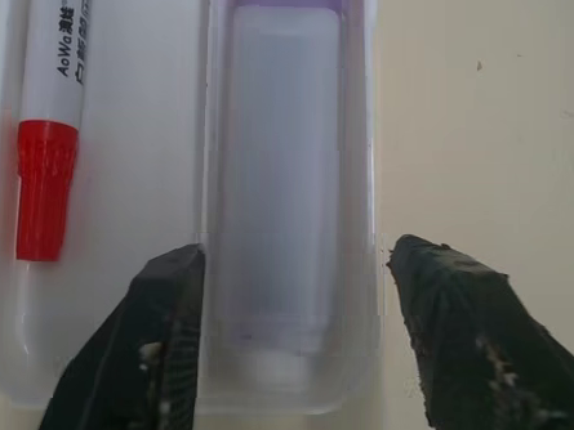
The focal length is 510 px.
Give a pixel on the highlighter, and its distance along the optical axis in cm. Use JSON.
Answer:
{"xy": [283, 148], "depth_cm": 12.6}

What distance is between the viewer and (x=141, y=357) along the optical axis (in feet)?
0.219

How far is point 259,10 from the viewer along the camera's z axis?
128 millimetres

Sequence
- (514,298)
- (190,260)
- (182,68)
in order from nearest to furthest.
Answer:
(514,298) < (190,260) < (182,68)

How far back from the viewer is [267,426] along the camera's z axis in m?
0.126

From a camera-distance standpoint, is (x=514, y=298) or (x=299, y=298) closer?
(x=514, y=298)

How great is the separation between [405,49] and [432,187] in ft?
0.126

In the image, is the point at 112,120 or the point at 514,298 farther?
the point at 112,120

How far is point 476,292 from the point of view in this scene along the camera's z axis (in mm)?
76

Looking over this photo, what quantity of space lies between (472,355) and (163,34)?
0.107 metres

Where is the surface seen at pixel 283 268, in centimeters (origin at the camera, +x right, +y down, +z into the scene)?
(-0.1, 1.3, 12.4)

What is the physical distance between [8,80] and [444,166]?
11.3cm

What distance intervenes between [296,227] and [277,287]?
1.5 centimetres

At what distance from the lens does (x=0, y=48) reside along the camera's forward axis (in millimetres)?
119

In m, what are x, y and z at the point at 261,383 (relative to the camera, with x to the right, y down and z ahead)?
(-0.006, 0.041, 0.123)

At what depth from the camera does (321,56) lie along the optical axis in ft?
0.420

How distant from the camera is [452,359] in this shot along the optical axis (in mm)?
78

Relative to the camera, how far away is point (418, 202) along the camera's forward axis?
0.446ft
